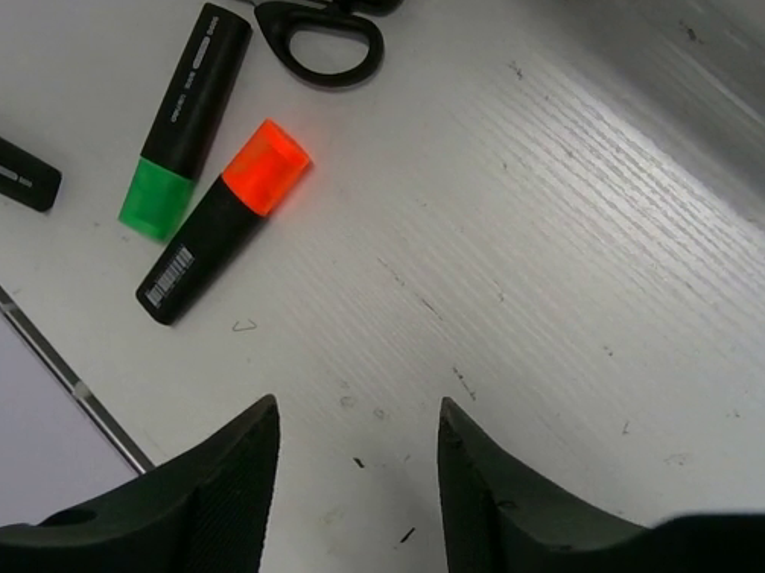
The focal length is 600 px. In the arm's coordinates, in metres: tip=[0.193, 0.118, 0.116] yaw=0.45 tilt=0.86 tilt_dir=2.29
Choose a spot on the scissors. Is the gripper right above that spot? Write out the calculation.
Scissors: at (329, 17)
Going straight down, the gripper lands at: (442, 369)
Gap right in the image: about -0.048 m
Gap up in the image: about 0.145 m
Image right, in the arm's axes = (cos(yaw), sin(yaw)) = (cos(0.45), sin(0.45)) = (0.900, 0.435)
Image up, in the arm's axes = (-sin(yaw), cos(yaw)) = (-0.435, 0.900)
Move = gap right * image right + gap up * image up = -0.048 * (0.900, 0.435) + 0.145 * (-0.435, 0.900) = (-0.106, 0.110) m
New position = tip + move = (0.193, 0.118) + (-0.106, 0.110) = (0.087, 0.228) m
Distance to move = sqrt((-0.106)^2 + 0.110^2) = 0.153 m
Lined up (within 0.02 m)? 0.153 >= 0.02, so no
